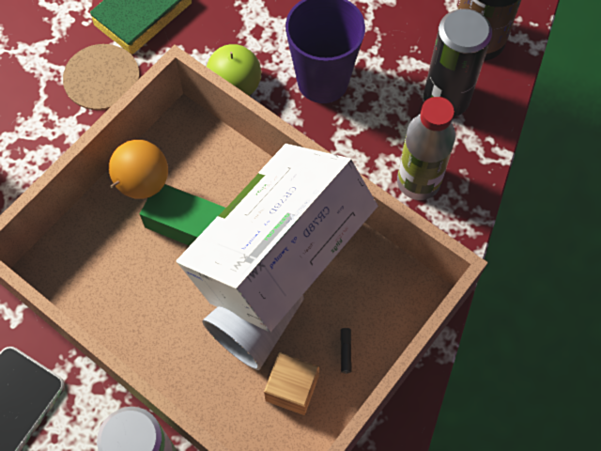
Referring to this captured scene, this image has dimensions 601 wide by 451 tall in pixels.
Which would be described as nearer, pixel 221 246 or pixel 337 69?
pixel 221 246

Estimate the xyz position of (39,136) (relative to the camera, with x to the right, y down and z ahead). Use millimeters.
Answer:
(-289, -98, 1011)

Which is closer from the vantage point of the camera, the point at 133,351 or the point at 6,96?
the point at 133,351

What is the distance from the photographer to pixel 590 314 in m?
1.85

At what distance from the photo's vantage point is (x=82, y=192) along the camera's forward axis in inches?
38.33

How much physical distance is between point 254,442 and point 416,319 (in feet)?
0.67

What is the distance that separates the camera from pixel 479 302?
1860 mm

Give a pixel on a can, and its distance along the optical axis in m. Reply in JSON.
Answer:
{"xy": [458, 57], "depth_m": 0.911}

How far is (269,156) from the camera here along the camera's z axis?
99.8cm

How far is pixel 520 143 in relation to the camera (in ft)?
6.59

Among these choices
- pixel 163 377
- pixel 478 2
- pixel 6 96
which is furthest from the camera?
pixel 6 96

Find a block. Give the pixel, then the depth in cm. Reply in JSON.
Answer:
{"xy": [291, 383], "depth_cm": 85.6}

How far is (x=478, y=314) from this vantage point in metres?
1.85

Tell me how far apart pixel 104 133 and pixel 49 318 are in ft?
0.66

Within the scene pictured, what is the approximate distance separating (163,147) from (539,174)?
1183 millimetres

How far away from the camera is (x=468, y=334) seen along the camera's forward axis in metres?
1.83

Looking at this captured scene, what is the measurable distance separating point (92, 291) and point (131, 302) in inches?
1.68

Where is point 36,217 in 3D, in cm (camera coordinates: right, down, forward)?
(-26.8, -0.8, 92.6)

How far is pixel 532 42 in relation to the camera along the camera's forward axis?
106.2 centimetres
